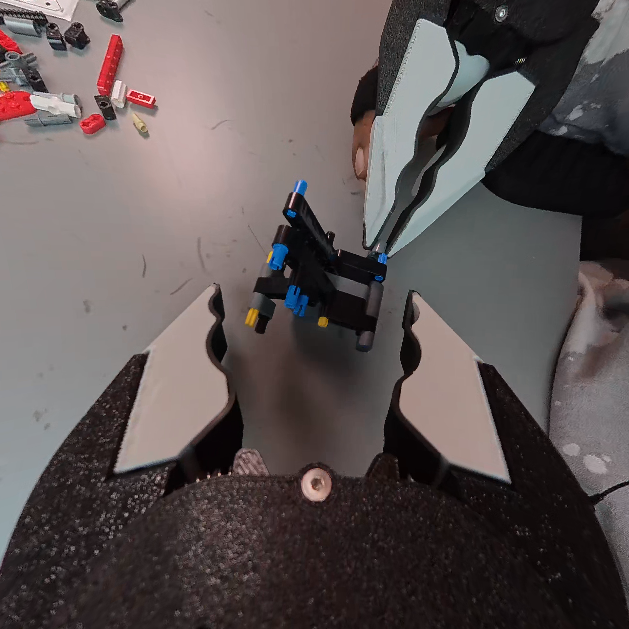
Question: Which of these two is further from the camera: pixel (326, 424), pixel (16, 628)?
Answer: Pixel (326, 424)

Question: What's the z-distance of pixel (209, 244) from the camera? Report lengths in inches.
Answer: 6.7 in

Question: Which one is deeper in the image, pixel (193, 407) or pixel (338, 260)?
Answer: Pixel (338, 260)

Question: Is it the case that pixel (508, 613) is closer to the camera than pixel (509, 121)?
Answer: Yes

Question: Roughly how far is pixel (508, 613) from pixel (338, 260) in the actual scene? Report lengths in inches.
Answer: 4.9 in

